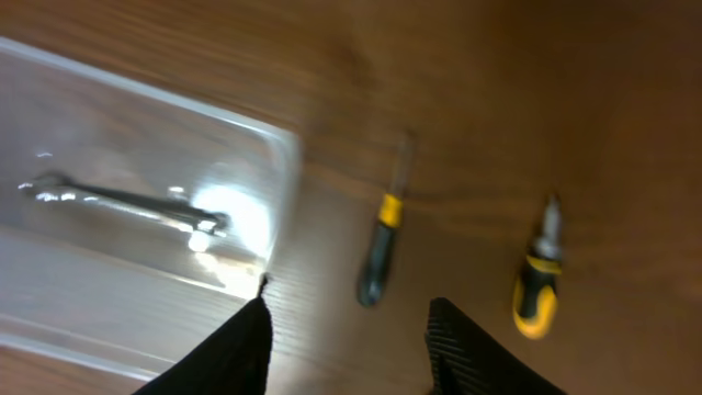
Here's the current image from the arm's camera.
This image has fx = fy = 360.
[request] Quick one: fingertip distance to the container at column 149, row 177? [m]
[reply] 0.271 meters
[request] Left of the end effector or right of it, where's the screwdriver at column 376, row 264?
[reply] right
[request] How far in front of the end effector tip, along its axis, is the screwdriver at column 376, row 264? [m]
[reply] 0.176 meters
